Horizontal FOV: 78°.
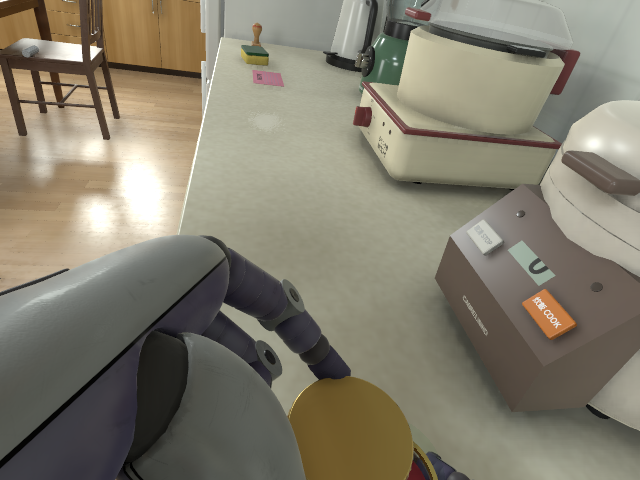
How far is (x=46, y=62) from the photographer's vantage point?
217.6 centimetres

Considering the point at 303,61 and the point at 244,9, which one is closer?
the point at 303,61

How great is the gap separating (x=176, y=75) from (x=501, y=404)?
4.183 m

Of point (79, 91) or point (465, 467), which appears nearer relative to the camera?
point (465, 467)

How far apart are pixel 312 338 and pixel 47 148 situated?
8.793 ft

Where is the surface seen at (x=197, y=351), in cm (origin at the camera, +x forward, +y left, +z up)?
(8.1, 2.5, -2.3)

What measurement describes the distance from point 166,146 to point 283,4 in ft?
4.759

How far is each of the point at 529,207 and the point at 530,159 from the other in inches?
13.20

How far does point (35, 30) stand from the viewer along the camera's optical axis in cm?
337.4

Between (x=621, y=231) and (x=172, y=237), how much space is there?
0.936 feet

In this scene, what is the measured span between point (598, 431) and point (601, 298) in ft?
0.433

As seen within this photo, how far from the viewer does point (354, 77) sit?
3.909 ft

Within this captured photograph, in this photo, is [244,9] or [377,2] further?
[244,9]

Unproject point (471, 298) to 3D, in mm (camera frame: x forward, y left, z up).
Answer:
(346, -133, -51)

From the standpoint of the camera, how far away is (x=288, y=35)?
4.760 ft

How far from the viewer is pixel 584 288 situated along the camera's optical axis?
273 millimetres

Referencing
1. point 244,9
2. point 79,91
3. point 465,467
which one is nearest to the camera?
point 465,467

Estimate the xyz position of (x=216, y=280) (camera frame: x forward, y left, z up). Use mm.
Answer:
(112, 29, -12)

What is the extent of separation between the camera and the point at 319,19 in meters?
1.436

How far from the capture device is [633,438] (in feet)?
1.038

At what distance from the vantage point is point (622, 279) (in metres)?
0.261

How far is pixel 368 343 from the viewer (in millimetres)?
354

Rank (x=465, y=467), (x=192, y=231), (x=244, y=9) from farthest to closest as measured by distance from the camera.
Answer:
(x=244, y=9) → (x=192, y=231) → (x=465, y=467)
